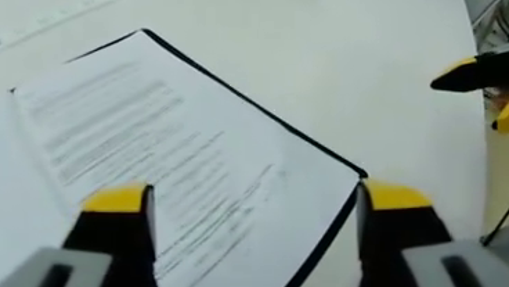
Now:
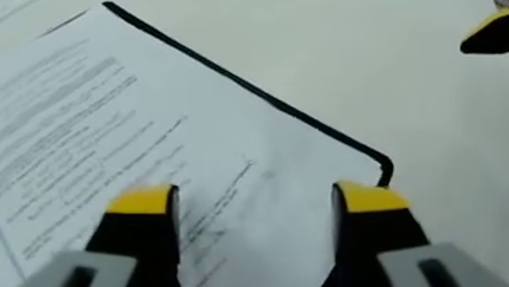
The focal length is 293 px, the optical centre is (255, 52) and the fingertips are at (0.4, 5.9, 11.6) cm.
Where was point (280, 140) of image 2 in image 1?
[289, 156]
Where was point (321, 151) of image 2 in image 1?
[321, 166]
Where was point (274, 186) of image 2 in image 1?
[286, 191]
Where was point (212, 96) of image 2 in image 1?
[240, 117]
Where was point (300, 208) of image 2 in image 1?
[304, 205]
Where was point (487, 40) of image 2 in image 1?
[453, 81]
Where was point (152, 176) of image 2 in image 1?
[198, 174]
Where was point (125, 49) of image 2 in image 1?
[169, 73]
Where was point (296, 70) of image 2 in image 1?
[301, 95]
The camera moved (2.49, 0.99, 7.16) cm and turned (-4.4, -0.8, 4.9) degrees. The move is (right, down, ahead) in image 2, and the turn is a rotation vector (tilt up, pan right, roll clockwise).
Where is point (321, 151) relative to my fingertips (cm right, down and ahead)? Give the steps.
In image 1: (321, 166)
Lens distortion: too large to triangulate
Depth by eye ≈ 16.3 cm
Right of the camera ≈ 3.9 cm
Down from the camera ≈ 5.8 cm
From the fingertips = (right, down, depth) − fingertips = (3.9, 5.8, 16.3) − (0.4, 5.9, 11.6) = (3.5, -0.1, 4.7) cm
Would the fingertips close on that exact spot? no
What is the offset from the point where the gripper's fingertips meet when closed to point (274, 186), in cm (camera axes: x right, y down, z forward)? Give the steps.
In image 1: (286, 191)
Lens distortion: too large to triangulate
Depth by eye ≈ 14.5 cm
Right of the camera ≈ 1.0 cm
Down from the camera ≈ 7.1 cm
From the fingertips = (right, down, depth) − fingertips = (1.0, 7.1, 14.5) − (0.4, 5.9, 11.6) = (0.6, 1.2, 2.9) cm
Would the fingertips close on that exact spot? no
